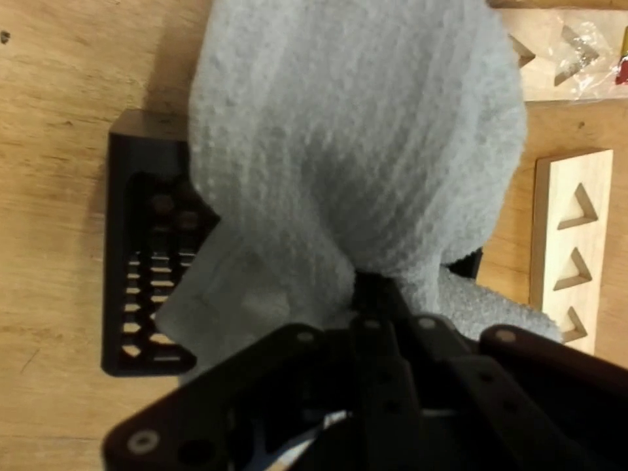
1. Need the farther of the point at column 498, row 274 and the point at column 190, row 422 from the camera. Reply in plain English.
That's the point at column 498, row 274.
2. How far does the point at column 439, row 362 lie from the point of view of this shot? A rough figure will do. Reply in plain English.
Estimated at 0.11 meters.
3. Between the point at column 387, row 242 and the point at column 75, row 333, which is at greater depth? Reply in plain English.
The point at column 75, row 333 is further.
